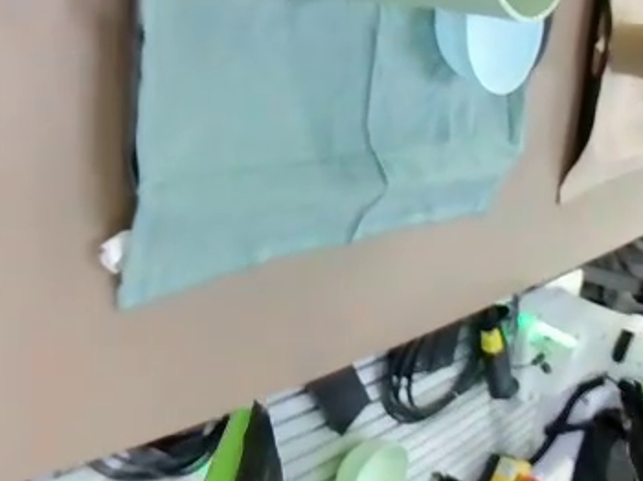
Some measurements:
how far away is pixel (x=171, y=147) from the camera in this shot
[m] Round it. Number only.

0.37

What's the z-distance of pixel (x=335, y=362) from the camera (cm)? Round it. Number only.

53

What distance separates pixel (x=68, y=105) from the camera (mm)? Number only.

321

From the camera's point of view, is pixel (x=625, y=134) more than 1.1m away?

No.

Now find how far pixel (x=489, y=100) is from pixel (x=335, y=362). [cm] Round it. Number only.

26

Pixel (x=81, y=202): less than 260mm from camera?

No.

